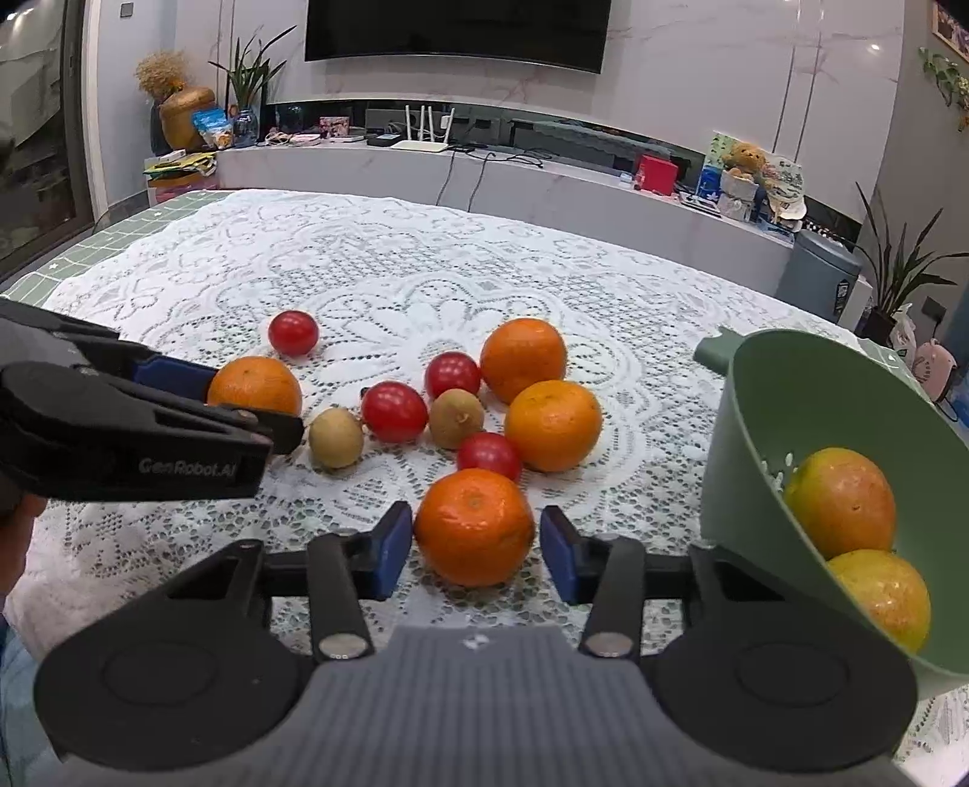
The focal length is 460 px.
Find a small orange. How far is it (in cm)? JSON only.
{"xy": [476, 523], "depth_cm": 13.7}
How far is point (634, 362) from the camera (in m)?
0.299
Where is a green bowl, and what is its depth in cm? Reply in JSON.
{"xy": [799, 395], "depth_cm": 20.3}
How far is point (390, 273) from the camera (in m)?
0.367
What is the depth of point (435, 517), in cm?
14.1
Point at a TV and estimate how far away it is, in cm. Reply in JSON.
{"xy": [563, 34], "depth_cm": 114.7}
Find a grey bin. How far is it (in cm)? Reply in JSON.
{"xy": [822, 272], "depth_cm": 103.0}
